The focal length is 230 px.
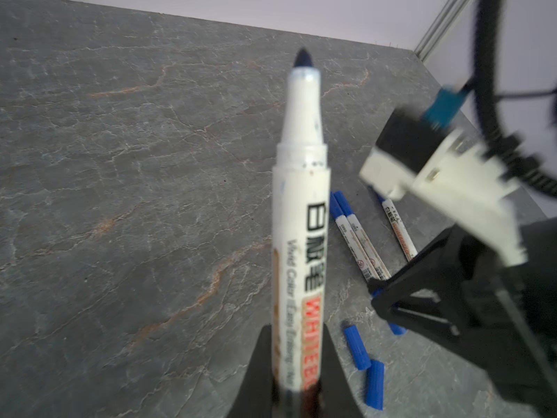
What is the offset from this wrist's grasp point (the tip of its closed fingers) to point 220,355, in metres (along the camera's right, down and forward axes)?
(-0.052, 0.065, 0.107)

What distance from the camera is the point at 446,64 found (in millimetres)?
606

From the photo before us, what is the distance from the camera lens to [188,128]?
0.995 feet

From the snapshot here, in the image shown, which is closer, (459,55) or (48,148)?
(48,148)

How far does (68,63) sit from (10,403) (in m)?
0.332

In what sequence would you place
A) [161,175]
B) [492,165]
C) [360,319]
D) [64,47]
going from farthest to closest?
[64,47] > [161,175] > [360,319] > [492,165]

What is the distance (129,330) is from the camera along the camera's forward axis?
19.5 centimetres

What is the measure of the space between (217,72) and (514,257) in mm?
398

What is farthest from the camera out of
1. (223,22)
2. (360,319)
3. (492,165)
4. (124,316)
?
(223,22)

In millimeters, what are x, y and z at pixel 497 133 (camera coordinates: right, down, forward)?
(109, -35, 111)

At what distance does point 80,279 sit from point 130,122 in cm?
17.2

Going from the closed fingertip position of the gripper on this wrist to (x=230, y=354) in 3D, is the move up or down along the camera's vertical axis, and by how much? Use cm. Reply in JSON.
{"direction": "down", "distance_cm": 6.6}

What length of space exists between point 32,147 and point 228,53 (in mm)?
291

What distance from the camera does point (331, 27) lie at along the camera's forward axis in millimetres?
510

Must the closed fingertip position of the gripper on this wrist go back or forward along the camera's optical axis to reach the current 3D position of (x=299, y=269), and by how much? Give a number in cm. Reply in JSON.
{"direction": "back", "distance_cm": 4.0}

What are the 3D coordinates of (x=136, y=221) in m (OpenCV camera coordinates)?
(-0.138, 0.011, 0.236)

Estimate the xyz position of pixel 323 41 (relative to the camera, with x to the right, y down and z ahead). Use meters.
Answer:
(0.098, -0.341, 0.503)

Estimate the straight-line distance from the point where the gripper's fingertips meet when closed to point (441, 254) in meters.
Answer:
0.106

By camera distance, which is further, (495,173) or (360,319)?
(360,319)

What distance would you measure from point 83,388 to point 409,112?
275 mm

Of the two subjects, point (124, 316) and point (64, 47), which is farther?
point (64, 47)

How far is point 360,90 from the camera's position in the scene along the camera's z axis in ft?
1.475

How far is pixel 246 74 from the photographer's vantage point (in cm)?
38.3

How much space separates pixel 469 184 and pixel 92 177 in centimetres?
31.6

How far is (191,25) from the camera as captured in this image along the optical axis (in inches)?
16.00

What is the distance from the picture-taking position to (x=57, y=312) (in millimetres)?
190

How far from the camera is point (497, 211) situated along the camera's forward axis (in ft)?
0.391
